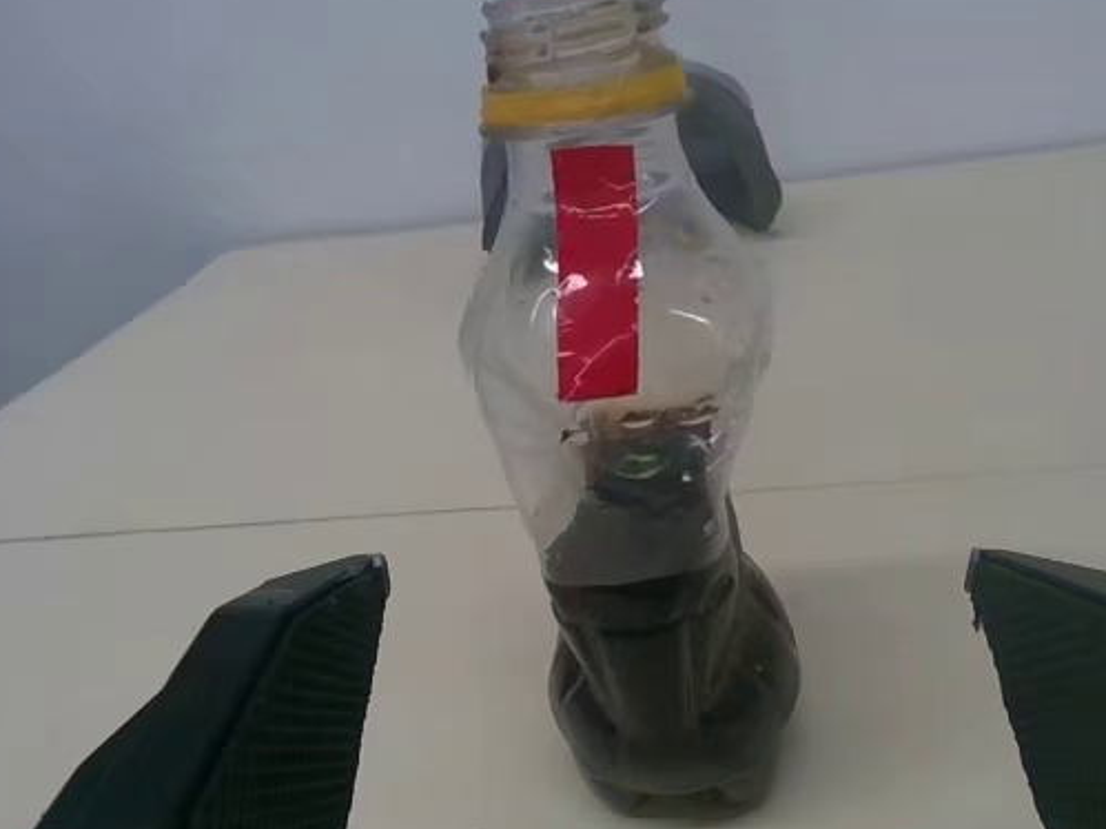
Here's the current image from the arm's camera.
gripper aperture needed for the red label strip? A rough figure will do.
About 11 millimetres.
Length of the red label strip? A rough figure will do.
About 35 millimetres.
